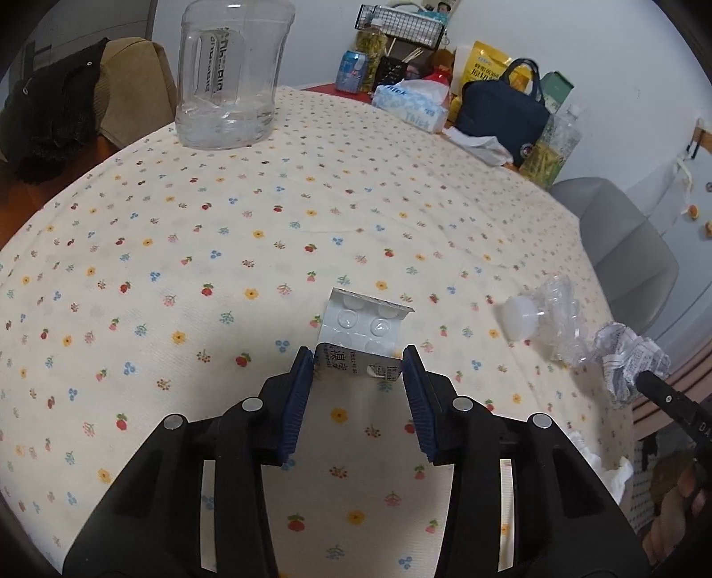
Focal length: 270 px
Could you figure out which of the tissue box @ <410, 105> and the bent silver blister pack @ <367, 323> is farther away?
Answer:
Farther: the tissue box
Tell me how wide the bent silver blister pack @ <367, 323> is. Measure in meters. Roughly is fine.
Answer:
Best guess: 0.04 m.
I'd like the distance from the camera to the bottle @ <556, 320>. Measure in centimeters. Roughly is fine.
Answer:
Roughly 16 cm from the viewpoint.
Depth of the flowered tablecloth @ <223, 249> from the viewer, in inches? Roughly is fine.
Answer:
Roughly 6 in from the viewpoint.
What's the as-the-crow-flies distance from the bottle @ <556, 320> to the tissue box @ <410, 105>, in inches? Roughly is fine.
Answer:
18 in
